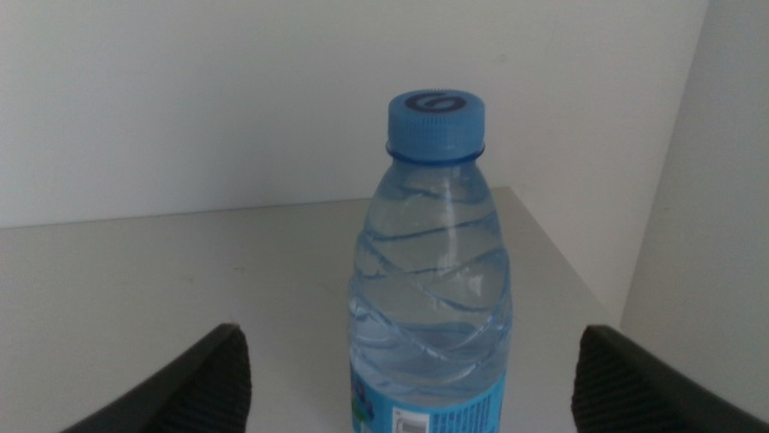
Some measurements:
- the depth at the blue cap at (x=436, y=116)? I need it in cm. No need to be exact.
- About 17cm from the camera.
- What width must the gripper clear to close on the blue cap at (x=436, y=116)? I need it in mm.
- Probably around 33mm.
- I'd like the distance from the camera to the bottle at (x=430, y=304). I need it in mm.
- The bottle at (x=430, y=304) sits about 196mm away.
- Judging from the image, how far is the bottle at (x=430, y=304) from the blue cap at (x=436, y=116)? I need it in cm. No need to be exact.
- The distance is about 7cm.
